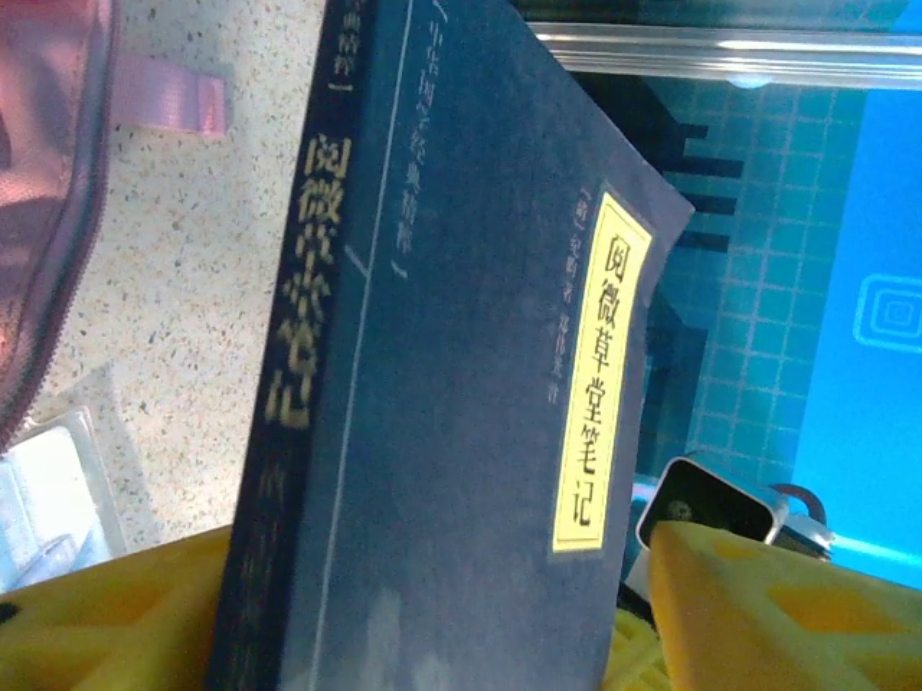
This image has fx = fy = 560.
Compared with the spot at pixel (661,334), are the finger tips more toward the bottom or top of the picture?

The finger tips are nearer the bottom of the picture than the spot at pixel (661,334).

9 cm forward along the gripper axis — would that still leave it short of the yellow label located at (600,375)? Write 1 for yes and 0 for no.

0

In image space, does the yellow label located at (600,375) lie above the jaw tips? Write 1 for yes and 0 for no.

1.

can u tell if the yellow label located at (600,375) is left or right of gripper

Right, as far as I can tell.

